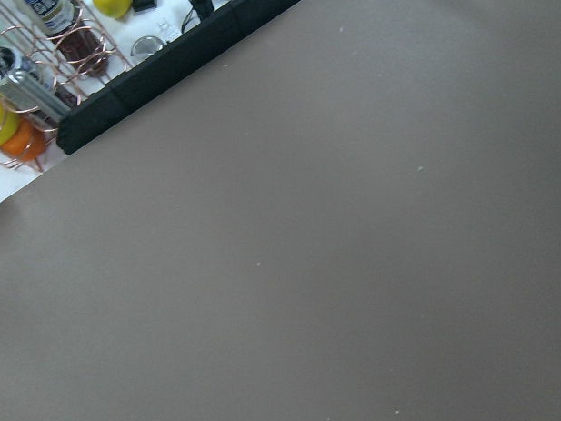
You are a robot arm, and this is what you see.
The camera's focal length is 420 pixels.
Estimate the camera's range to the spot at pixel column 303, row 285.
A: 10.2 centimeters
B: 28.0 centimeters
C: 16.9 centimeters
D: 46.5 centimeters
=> D
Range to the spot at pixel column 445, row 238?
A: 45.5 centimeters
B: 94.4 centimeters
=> A
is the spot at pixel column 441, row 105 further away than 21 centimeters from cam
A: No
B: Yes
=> B
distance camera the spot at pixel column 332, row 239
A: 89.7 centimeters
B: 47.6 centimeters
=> B
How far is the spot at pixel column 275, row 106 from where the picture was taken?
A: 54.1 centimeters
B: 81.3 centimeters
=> A
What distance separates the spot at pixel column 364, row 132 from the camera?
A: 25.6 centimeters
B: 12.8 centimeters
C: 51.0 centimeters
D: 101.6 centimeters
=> C
